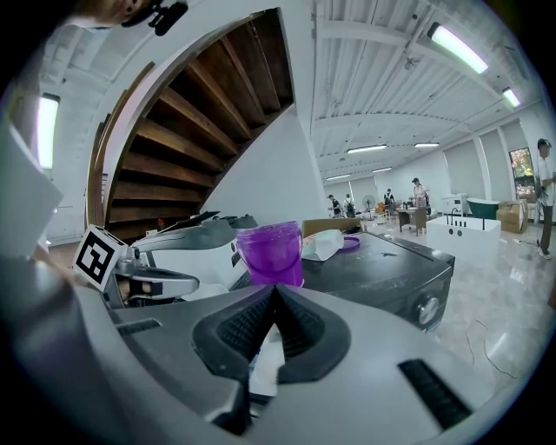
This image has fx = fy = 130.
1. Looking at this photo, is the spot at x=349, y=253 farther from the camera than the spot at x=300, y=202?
no
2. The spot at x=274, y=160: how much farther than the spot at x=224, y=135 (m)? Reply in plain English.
About 0.32m further away.
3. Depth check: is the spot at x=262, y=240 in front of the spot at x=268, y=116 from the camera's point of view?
yes
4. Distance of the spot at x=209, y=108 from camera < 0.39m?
no
